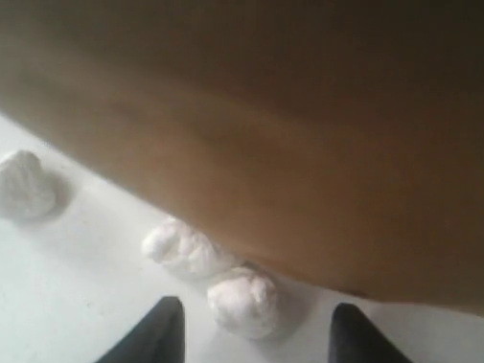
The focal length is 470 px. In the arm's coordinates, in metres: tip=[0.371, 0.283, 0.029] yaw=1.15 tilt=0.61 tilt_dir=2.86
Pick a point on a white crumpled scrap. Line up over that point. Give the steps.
White crumpled scrap: at (243, 302)
Going straight down, the gripper lands at: (259, 333)
Offset right in the picture ≈ -0.005 m
Offset up in the picture ≈ 0.008 m
Picture right, in the arm's axes = (cos(yaw), sin(yaw)) = (cos(1.15), sin(1.15)) = (0.408, 0.913)
Picture up, in the arm's axes = (-sin(yaw), cos(yaw)) = (-0.913, 0.408)
Move = offset right × picture right + offset up × picture up = -0.005 × (0.408, 0.913) + 0.008 × (-0.913, 0.408) = (-0.009, -0.001) m
Target = tip + move = (0.371, 0.283) + (-0.009, -0.001) = (0.362, 0.282) m
Length of the move = √((-0.009)² + (-0.001)²) = 0.009 m
Lined up before the move (within 0.02 m)? 0.009 < 0.02, so yes
